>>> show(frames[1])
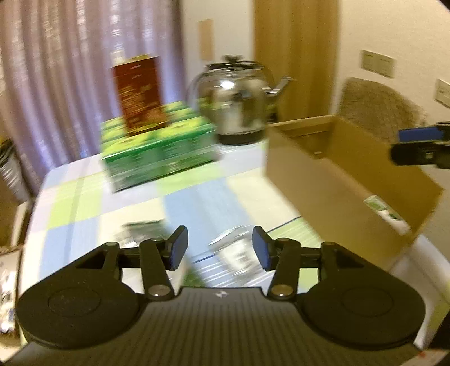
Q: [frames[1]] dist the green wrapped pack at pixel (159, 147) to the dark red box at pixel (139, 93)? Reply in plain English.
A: The actual distance between the green wrapped pack at pixel (159, 147) and the dark red box at pixel (139, 93) is close to 0.127 m.
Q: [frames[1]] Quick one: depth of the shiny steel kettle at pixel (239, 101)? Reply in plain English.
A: In camera coordinates, the shiny steel kettle at pixel (239, 101) has a depth of 0.548 m.
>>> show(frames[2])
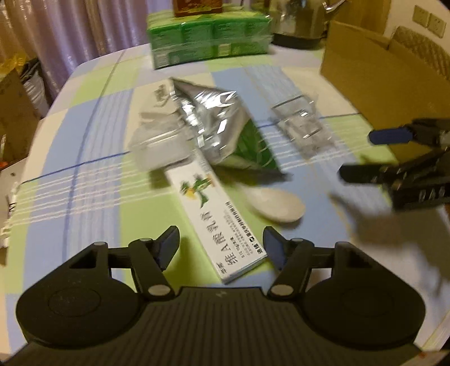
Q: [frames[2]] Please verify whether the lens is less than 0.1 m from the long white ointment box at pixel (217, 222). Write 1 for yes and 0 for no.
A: 0
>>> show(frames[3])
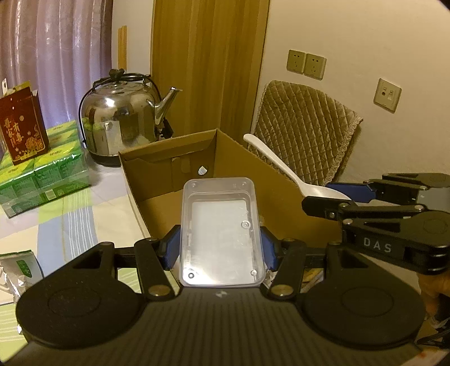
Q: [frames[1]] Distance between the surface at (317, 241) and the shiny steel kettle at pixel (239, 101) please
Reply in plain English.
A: The surface at (317, 241) and the shiny steel kettle at pixel (239, 101) sit about 0.408 m from each other.
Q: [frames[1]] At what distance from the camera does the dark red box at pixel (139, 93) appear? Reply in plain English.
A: The camera depth at the dark red box at pixel (139, 93) is 0.400 m.
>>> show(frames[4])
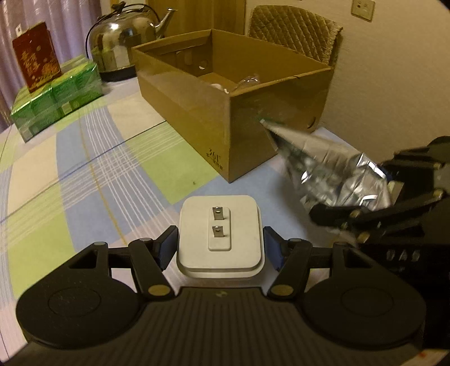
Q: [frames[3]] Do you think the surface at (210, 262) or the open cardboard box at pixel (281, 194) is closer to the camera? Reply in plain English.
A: When the surface at (210, 262) and the open cardboard box at pixel (281, 194) are compared by distance to the camera, the closer is the surface at (210, 262).
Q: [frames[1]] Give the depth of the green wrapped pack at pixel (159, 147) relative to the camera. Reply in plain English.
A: Relative to the camera, the green wrapped pack at pixel (159, 147) sits at a depth of 0.434 m.
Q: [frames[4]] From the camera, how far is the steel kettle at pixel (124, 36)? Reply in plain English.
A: The steel kettle at pixel (124, 36) is at a depth of 0.453 m.
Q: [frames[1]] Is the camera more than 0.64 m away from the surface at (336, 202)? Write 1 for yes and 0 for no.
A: 0
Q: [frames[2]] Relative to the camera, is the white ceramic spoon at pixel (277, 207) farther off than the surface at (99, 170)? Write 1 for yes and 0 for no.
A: 0
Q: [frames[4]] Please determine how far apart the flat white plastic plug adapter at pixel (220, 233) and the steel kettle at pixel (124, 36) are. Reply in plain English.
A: Measured in 3D, the distance from the flat white plastic plug adapter at pixel (220, 233) to the steel kettle at pixel (124, 36) is 0.614 m.
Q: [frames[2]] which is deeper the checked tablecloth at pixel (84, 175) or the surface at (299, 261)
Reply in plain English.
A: Of the checked tablecloth at pixel (84, 175) and the surface at (299, 261), the more remote from the camera is the checked tablecloth at pixel (84, 175).
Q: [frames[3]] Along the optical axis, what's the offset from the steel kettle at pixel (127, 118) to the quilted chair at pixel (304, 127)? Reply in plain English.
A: The quilted chair at pixel (304, 127) is more remote from the camera than the steel kettle at pixel (127, 118) by 0.228 m.
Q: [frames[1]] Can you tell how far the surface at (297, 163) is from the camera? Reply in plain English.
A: The camera is separated from the surface at (297, 163) by 0.342 m.
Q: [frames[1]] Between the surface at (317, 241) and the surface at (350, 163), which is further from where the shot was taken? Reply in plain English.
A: Given the surface at (350, 163) and the surface at (317, 241), the farther one from the lens is the surface at (350, 163).
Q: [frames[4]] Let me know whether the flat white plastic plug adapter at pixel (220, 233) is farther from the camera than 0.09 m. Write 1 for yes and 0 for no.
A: 1
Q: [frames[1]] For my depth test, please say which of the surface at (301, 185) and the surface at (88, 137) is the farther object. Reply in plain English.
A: Comparing how far the surface at (301, 185) and the surface at (88, 137) are from the camera, the farther is the surface at (88, 137).
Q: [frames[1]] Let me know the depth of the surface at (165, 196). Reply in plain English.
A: From where the picture was taken, the surface at (165, 196) is about 0.431 m away.
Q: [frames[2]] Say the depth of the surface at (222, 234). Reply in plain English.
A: The range from the camera to the surface at (222, 234) is 0.158 m.
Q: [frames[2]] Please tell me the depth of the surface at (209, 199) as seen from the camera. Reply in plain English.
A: From the lens, the surface at (209, 199) is about 0.175 m away.
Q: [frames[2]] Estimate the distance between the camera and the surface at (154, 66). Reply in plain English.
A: In camera coordinates, the surface at (154, 66) has a depth of 0.372 m.
